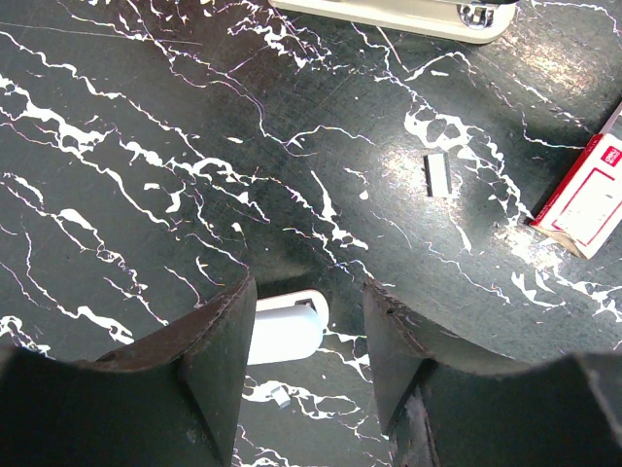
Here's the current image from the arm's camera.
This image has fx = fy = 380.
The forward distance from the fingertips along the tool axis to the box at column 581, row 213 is 8.1 cm.
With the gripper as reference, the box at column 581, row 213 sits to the right.
